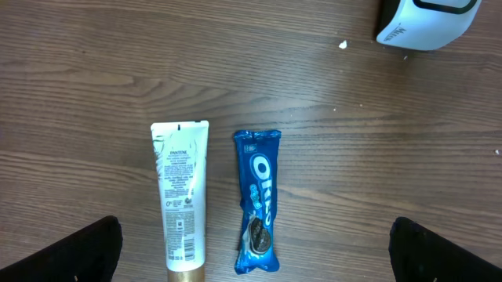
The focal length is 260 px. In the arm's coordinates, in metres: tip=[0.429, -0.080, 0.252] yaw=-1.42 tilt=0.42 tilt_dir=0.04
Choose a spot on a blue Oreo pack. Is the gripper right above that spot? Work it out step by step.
Blue Oreo pack: pixel (256, 144)
Going straight down, the gripper lands at: (243, 162)
Gap right in the picture: about 0.018 m
Gap up in the picture: about 0.023 m
Picture right, in the arm's axes = (cos(yaw), sin(yaw)) = (cos(-1.42), sin(-1.42)) = (0.150, -0.989)
Picture up, in the arm's axes = (-sin(yaw), cos(yaw)) = (0.989, 0.150)
Move = gap right * picture right + gap up * picture up = 0.018 * (0.150, -0.989) + 0.023 * (0.989, 0.150) = (0.025, -0.014) m
Goal = tip + move = (0.429, -0.080) + (0.025, -0.014) = (0.454, -0.094) m
Length of the move = sqrt(0.025^2 + (-0.014)^2) = 0.029 m
Lined up (within 0.02 m)? 0.029 >= 0.02, so no
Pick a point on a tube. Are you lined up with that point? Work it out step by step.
Tube: pixel (180, 137)
Going straight down, the gripper lands at: (243, 162)
Gap right in the picture: about -0.082 m
Gap up in the picture: about 0.031 m
Picture right, in the arm's axes = (cos(yaw), sin(yaw)) = (cos(-1.42), sin(-1.42)) = (0.150, -0.989)
Picture up, in the arm's axes = (-sin(yaw), cos(yaw)) = (0.989, 0.150)
Move = gap right * picture right + gap up * picture up = -0.082 * (0.150, -0.989) + 0.031 * (0.989, 0.150) = (0.018, 0.086) m
Goal = tip + move = (0.429, -0.080) + (0.018, 0.086) = (0.447, 0.006) m
Length of the move = sqrt(0.018^2 + 0.086^2) = 0.088 m
Lined up (within 0.02 m)? 0.088 >= 0.02, so no
